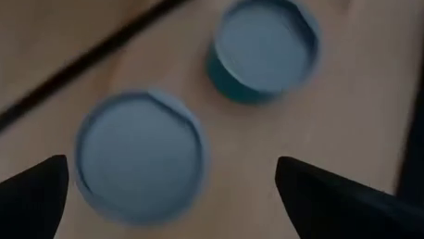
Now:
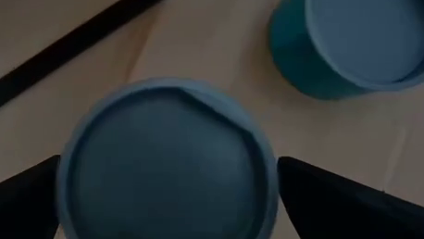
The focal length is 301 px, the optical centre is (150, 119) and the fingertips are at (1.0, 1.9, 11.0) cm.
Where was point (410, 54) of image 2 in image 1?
[299, 65]
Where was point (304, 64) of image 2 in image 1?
[224, 79]
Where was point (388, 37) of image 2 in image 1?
[283, 56]
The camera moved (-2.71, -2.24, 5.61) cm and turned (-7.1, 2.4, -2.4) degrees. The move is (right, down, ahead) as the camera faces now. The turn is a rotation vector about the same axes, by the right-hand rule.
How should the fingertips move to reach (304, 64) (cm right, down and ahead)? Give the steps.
Match in image 1: (224, 79)
Lens distortion: small
Corrected for the turn = (224, 79) rotated by (7.1, -2.4, 2.4) degrees = (215, 44)
Shift in x = 215 - 304 = -89 px
Pixels from centre = 215 - 150 = 65 px
Depth = (focal length * move right - pixels from centre * move ahead) / shift = (301 * (-2.71) - 65 * 5.61) / (-89) = (-815.71 - 364.65) / (-89) = -1180.36 / (-89) = 13.3 cm
Right of the camera = (x - centre x) * depth / focal length = (304 - 150) * 13.3 / 301 = 6.8 cm
Down from the camera = (y - centre y) * depth / focal length = (64 - 119) * 13.3 / 301 = -2.4 cm
Offset = (right, down, depth) - fingertips = (6.8, -2.4, 13.3) - (1.0, 1.9, 11.0) = (5.8, -4.3, 2.3) cm
Between the fingers? no
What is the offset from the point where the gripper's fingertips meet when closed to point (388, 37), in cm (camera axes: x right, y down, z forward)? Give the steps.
Match in image 1: (283, 56)
Lens distortion: small
Corrected for the turn = (283, 56) rotated by (7.1, -2.4, 2.4) degrees = (276, 23)
Shift in x = 276 - 388 = -112 px
Pixels from centre = 276 - 150 = 126 px
Depth = (focal length * move right - pixels from centre * move ahead) / shift = (301 * (-2.71) - 126 * 5.61) / (-112) = (-815.71 - 706.86) / (-112) = -1522.57 / (-112) = 13.6 cm
Right of the camera ~ 10.9 cm
Down from the camera ~ -3.8 cm
Offset = (right, down, depth) - fingertips = (10.9, -3.8, 13.6) - (1.0, 1.9, 11.0) = (9.9, -5.7, 2.6) cm
Between the fingers? no
